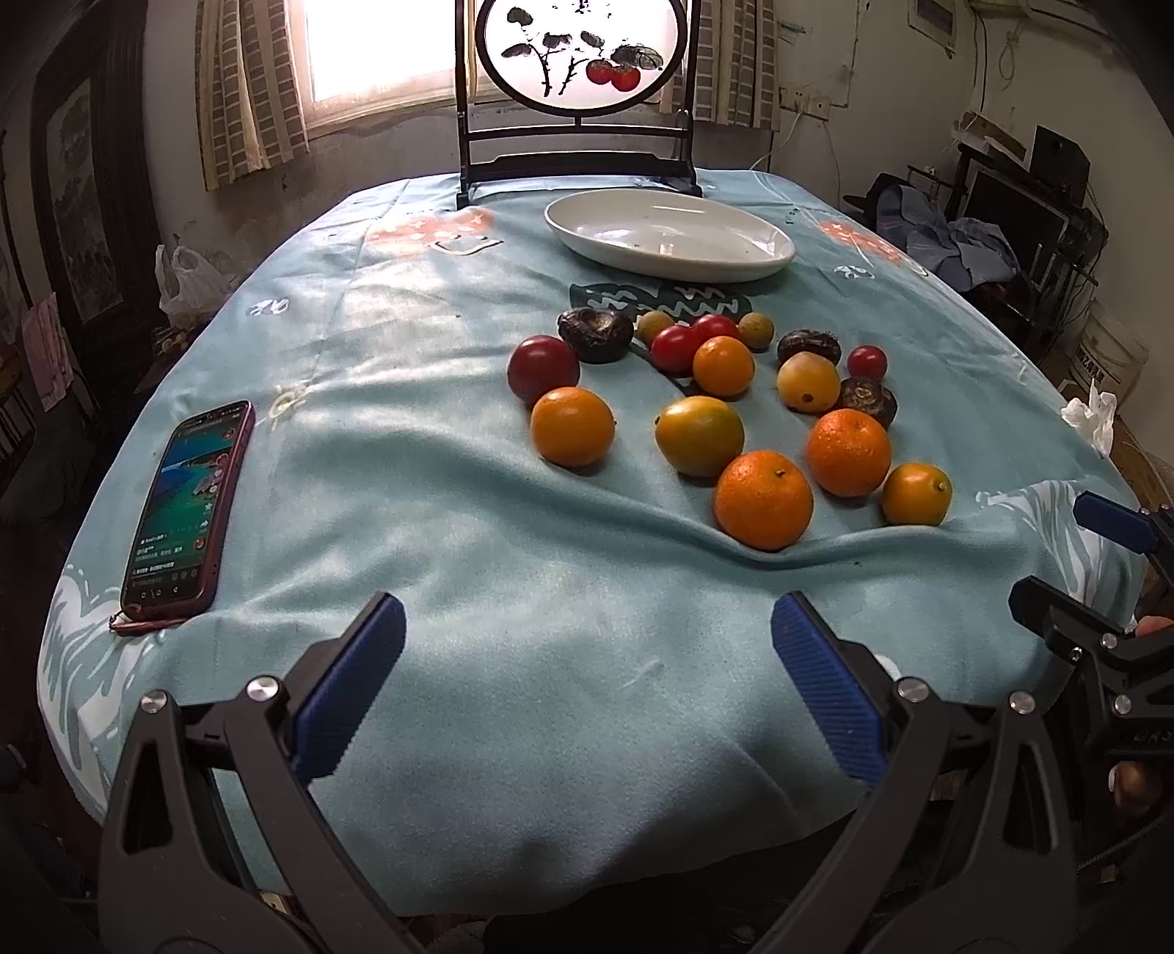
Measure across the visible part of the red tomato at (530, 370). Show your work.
Physical span ≈ 3.9 cm
Endpoints: (507, 381), (573, 351)
Span in the image = √((573 − 507)² + (381 − 351)²) = 72 px
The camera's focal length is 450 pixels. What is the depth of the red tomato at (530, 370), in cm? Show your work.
Depth = focal length × physical span ÷ span in the image = 450 × 3.9 ÷ 72 = 24.4 cm
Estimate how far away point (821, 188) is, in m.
1.141
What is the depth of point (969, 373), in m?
0.287
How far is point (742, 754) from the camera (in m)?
0.110
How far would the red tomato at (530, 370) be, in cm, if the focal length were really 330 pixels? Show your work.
Depth = focal length × physical span ÷ span in the image = 330 × 3.9 ÷ 72 = 17.9 cm
